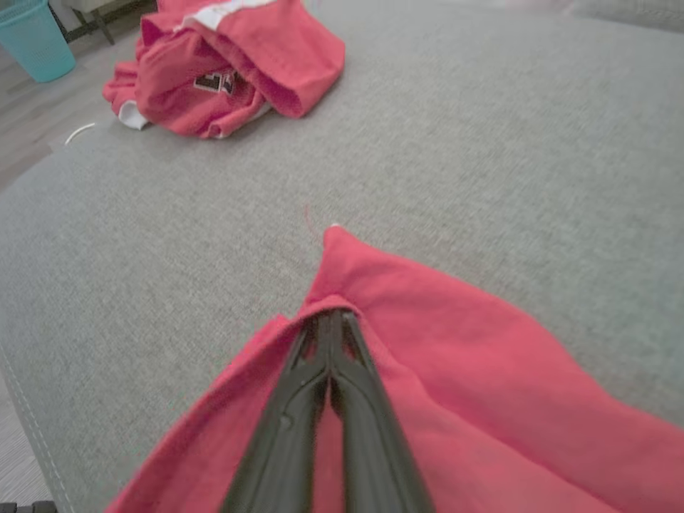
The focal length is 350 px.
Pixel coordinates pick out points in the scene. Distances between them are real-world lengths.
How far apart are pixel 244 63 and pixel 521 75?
0.166m

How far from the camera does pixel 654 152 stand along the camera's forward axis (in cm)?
16.3

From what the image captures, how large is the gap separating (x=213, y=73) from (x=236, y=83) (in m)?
0.016

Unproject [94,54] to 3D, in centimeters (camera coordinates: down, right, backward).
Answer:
(-88.3, -107.8, -151.1)

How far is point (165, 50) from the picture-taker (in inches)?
8.47

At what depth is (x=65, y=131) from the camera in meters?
1.095

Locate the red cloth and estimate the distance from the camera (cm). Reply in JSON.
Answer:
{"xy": [472, 356], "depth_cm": 9.9}

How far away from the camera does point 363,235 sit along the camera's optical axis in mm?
161

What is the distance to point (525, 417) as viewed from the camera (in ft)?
0.292

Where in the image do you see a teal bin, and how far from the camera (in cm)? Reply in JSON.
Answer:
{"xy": [31, 35], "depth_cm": 128.2}

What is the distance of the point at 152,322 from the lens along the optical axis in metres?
0.161

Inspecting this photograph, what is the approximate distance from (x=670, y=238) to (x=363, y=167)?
0.131m

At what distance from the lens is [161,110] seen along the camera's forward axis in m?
0.237

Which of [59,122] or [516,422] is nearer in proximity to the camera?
[516,422]

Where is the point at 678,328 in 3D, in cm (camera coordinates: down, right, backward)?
(2.3, 10.8, -11.3)

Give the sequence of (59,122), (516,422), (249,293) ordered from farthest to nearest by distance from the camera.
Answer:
(59,122)
(249,293)
(516,422)

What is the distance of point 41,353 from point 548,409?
232 mm

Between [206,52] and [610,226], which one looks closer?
[610,226]

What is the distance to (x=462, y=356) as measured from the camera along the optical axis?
3.93 inches
